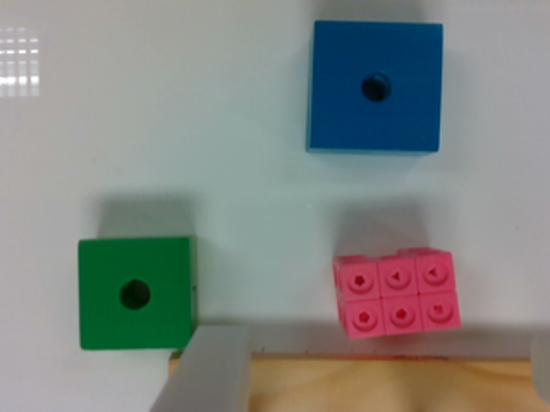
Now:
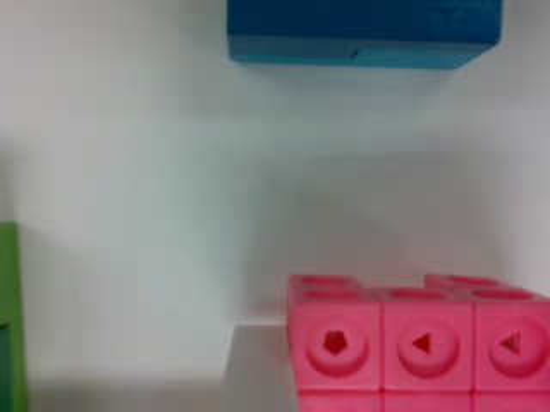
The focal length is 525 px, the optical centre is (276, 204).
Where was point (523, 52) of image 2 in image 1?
[459, 148]
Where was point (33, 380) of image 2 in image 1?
[202, 317]
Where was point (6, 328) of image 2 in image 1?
[195, 288]
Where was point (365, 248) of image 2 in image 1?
[376, 250]
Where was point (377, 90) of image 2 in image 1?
[382, 167]
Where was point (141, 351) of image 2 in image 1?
[258, 302]
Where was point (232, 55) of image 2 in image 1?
[308, 151]
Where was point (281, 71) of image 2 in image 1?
[332, 158]
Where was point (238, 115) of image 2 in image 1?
[309, 180]
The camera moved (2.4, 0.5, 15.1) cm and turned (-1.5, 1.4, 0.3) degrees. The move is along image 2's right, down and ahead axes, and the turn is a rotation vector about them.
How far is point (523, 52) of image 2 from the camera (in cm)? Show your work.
Match in image 1: (459, 148)
Lens distortion: small
With the camera's turn undone = (459, 148) rotated by (1.5, -1.4, -0.3) degrees = (445, 134)
Parallax in y = 134 − 52 = 82 px
Pixels from centre = 134 − 204 = -70 px
Depth = (focal length × move down − pixels from centre × move ahead) ÷ parallax = (525 × 0.5 − (-70) × 15.1) ÷ 82 = (262.5 − (-1057)) ÷ 82 = 1319.5 ÷ 82 = 16.1 cm
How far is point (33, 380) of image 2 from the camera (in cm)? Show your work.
Match in image 1: (202, 317)
Lens distortion: small
With the camera's turn undone = (202, 317) rotated by (1.5, -1.4, -0.3) degrees = (190, 304)
Parallax in x = 190 − 33 = 157 px
Pixels from centre = 190 − 276 = -86 px
Depth = (focal length × move right − pixels from centre × move ahead) ÷ parallax = (525 × 2.4 − (-86) × 15.1) ÷ 157 = (1260 − (-1298.6)) ÷ 157 = 2558.6 ÷ 157 = 16.3 cm
